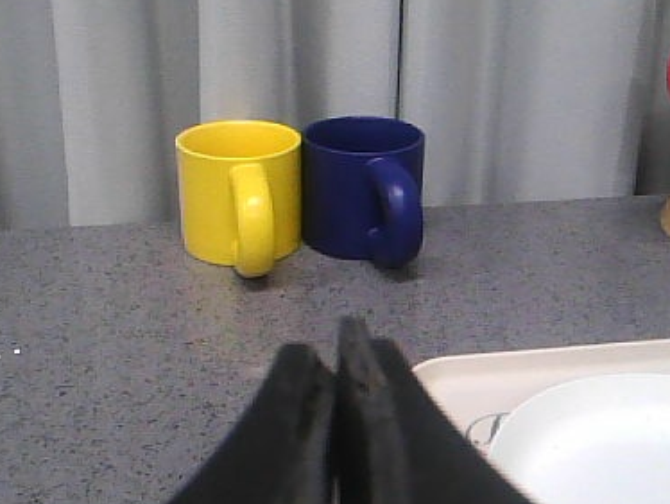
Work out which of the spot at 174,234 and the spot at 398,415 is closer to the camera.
The spot at 398,415
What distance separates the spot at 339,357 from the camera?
12 cm
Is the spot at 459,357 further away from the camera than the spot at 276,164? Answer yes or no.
No
